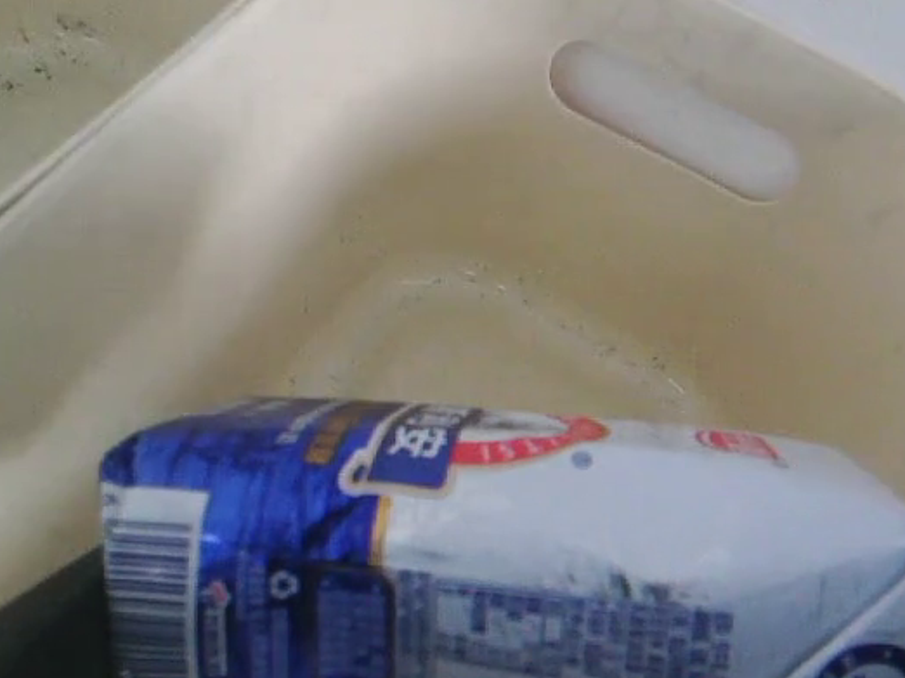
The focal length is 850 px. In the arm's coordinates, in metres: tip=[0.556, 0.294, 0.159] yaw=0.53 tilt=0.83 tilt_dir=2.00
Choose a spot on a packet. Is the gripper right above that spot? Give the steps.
Packet: pixel (631, 619)
Where the gripper would land: (511, 604)
Error right in the image ≈ 0.007 m
Error up in the image ≈ -0.009 m
Image right, in the arm's axes = (cos(yaw), sin(yaw)) = (cos(0.53), sin(0.53)) = (0.863, 0.506)
Image up, in the arm's axes = (-sin(yaw), cos(yaw)) = (-0.506, 0.863)
Move = error right × image right + error up × image up = 0.007 × (0.863, 0.506) + (-0.009) × (-0.506, 0.863) = (0.011, -0.004) m
Target = tip + move = (0.556, 0.294) + (0.011, -0.004) = (0.567, 0.290) m
Distance to move = √(0.011² + (-0.004)²) = 0.012 m
Lined up (within 0.02 m)? 0.012 < 0.02, so yes
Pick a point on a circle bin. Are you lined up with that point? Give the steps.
Circle bin: pixel (354, 200)
Where the gripper would land: (511, 604)
Error right in the image ≈ -0.037 m
Error up in the image ≈ 0.140 m
Image right, in the arm's axes = (cos(yaw), sin(yaw)) = (cos(0.53), sin(0.53)) = (0.863, 0.506)
Image up, in the arm's axes = (-sin(yaw), cos(yaw)) = (-0.506, 0.863)
Move = error right × image right + error up × image up = -0.037 × (0.863, 0.506) + 0.140 × (-0.506, 0.863) = (-0.103, 0.102) m
Target = tip + move = (0.556, 0.294) + (-0.103, 0.102) = (0.453, 0.396) m
Distance to move = √((-0.103)² + 0.102²) = 0.145 m
Lined up (within 0.02 m)? 0.145 ≥ 0.02, so no
